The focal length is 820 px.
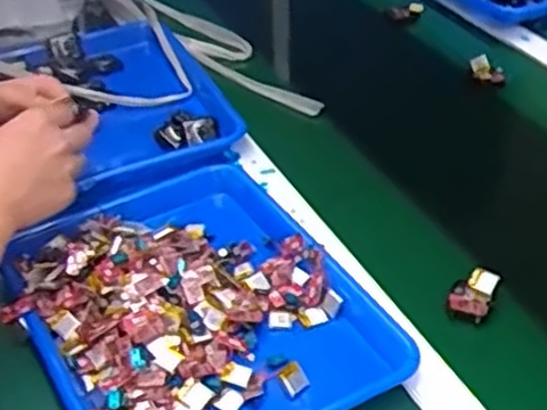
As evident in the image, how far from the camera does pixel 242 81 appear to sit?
3.253 feet

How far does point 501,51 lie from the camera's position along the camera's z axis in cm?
103.3

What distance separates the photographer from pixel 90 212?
773mm

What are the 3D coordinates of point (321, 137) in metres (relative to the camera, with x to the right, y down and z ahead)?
(0.055, -0.076, 0.923)

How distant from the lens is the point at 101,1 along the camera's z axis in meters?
1.163

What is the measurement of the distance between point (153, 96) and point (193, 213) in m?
0.236

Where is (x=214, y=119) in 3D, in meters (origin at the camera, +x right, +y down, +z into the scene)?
(-0.063, -0.092, 0.882)

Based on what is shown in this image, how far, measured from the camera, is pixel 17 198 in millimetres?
639

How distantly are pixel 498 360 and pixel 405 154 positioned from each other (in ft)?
0.816

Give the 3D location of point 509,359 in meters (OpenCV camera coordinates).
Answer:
(0.233, 0.152, 0.791)

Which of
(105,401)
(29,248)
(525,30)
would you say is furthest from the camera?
(525,30)

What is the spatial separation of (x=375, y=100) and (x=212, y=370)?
0.414 m

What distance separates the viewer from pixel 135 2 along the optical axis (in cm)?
122.5

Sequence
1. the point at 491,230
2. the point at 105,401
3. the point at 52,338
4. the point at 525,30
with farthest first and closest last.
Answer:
the point at 525,30
the point at 491,230
the point at 52,338
the point at 105,401

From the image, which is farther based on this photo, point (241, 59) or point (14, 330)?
point (241, 59)

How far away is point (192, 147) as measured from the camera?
86.9 centimetres

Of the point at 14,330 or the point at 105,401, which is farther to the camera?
the point at 14,330

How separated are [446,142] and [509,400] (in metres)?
0.286

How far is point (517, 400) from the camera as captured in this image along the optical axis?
31.73 inches

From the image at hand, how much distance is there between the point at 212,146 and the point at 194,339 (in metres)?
0.285

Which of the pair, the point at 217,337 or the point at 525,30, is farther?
the point at 525,30

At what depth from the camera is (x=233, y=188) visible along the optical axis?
814mm

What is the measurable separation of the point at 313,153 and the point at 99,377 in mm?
383
